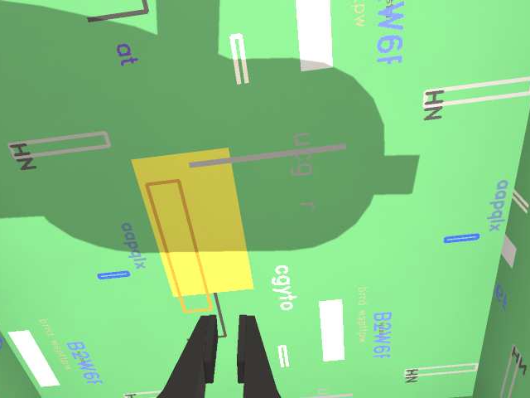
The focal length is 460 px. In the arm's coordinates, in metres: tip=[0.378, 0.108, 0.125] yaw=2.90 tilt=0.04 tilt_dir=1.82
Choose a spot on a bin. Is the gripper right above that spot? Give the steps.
Bin: at (251, 194)
Where the gripper would land: (235, 200)
Error right in the image ~ 0.007 m
Error up in the image ~ 0.003 m
Image right, in the arm's axes = (cos(yaw), sin(yaw)) = (cos(2.90), sin(2.90)) = (-0.971, 0.239)
Image up, in the arm's axes = (-sin(yaw), cos(yaw)) = (-0.239, -0.971)
Move = error right * image right + error up * image up = 0.007 * (-0.971, 0.239) + 0.003 * (-0.239, -0.971) = (-0.008, -0.001) m
Target = tip + move = (0.378, 0.108) + (-0.008, -0.001) = (0.370, 0.107) m
Length of the move = sqrt((-0.008)**2 + (-0.001)**2) = 0.008 m
Lined up (within 0.02 m)? 0.008 < 0.02, so yes
